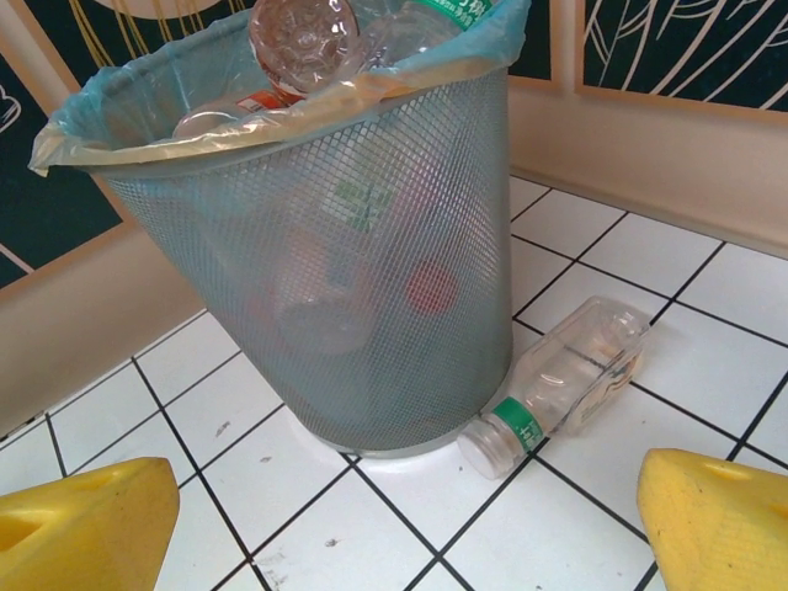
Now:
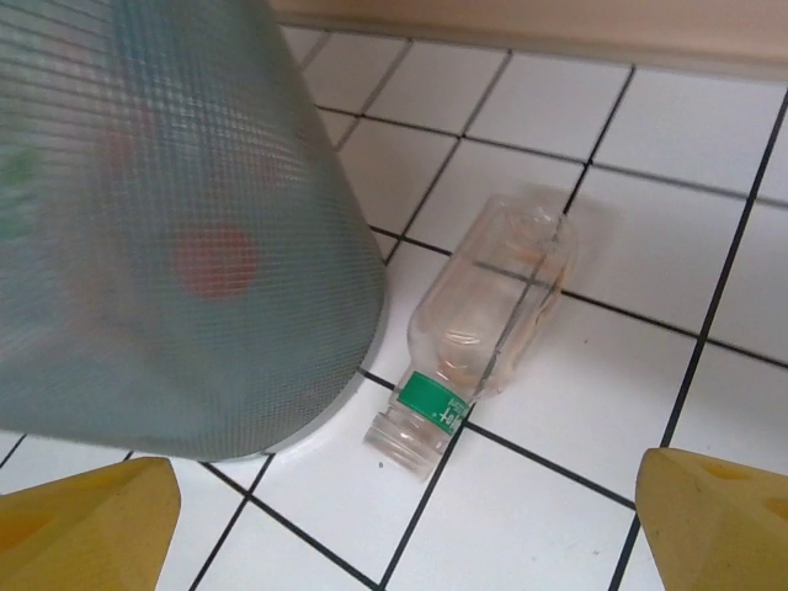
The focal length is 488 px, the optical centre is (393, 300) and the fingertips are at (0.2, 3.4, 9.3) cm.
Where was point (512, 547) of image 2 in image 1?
[551, 552]
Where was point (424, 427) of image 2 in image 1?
[507, 434]
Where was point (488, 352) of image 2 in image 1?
[566, 406]
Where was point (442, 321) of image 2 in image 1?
[538, 368]
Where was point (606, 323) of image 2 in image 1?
[663, 413]
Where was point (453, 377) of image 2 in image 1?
[538, 406]
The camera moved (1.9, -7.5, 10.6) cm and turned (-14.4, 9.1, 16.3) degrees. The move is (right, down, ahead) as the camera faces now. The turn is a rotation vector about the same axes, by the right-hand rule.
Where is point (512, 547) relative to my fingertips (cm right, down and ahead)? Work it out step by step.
Match in image 1: (551, 552)
Lens distortion: small
Without the rotation = (551, 552) rotated by (14.4, -9.1, -16.3) degrees = (501, 370)
Shift in y = 370 − 547 = -177 px
Pixels from centre = 370 − 300 = 70 px
Depth = (focal length × move down − pixels from centre × move ahead) / shift = (488 × (-7.5) − 70 × 10.6) / (-177) = (-3660 − 742) / (-177) = -4402 / (-177) = 24.9 cm
Right of the camera = (x − centre x) × depth / focal length = (512 − 393) × 24.9 / 488 = 6.1 cm
Down from the camera = (y − centre y) × depth / focal length = (547 − 300) × 24.9 / 488 = 12.6 cm
Offset = (right, down, depth) − fingertips = (6.1, 12.6, 24.9) − (0.2, 3.4, 9.3) = (5.9, 9.2, 15.6) cm
Would closing now pinch that exact spot? no
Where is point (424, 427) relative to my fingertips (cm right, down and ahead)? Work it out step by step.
Match in image 1: (507, 434)
Lens distortion: small
Without the rotation = (507, 434) rotated by (14.4, -9.1, -16.3) degrees = (440, 283)
Shift in y = 283 − 427 = -144 px
Pixels from centre = 283 − 300 = -17 px
Depth = (focal length × move down − pixels from centre × move ahead) / shift = (488 × (-7.5) − (-17) × 10.6) / (-144) = (-3660 − (-180.2)) / (-144) = -3479.8 / (-144) = 24.2 cm
Right of the camera = (x − centre x) × depth / focal length = (424 − 393) × 24.2 / 488 = 1.5 cm
Down from the camera = (y − centre y) × depth / focal length = (427 − 300) × 24.2 / 488 = 6.3 cm
Offset = (right, down, depth) − fingertips = (1.5, 6.3, 24.2) − (0.2, 3.4, 9.3) = (1.3, 2.9, 14.9) cm
Would closing now pinch that exact spot? no
